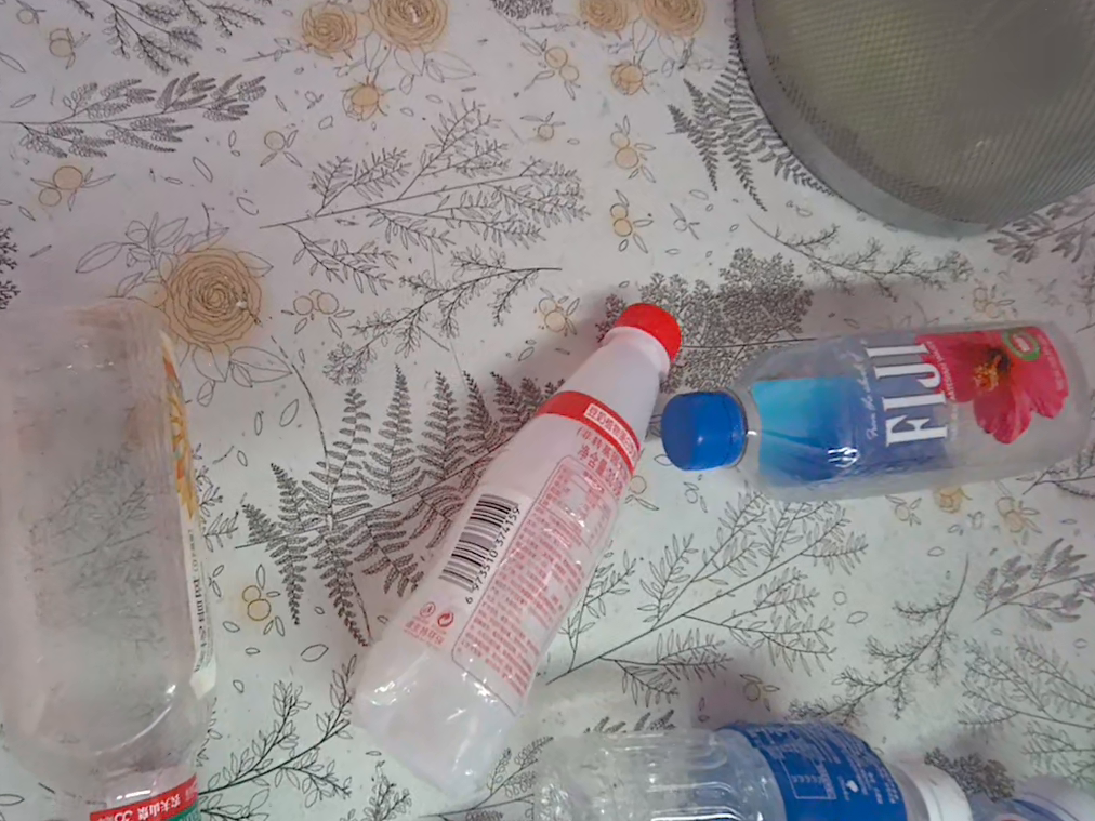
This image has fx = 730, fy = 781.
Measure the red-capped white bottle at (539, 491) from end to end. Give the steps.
Physical span ≈ 19.5 cm
Endpoints: (403, 764), (632, 306)
Span in the image = √((632 − 403)² + (764 − 306)²) = 512 px
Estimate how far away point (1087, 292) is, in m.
0.393
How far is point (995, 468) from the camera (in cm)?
29.6
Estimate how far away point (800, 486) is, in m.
0.295
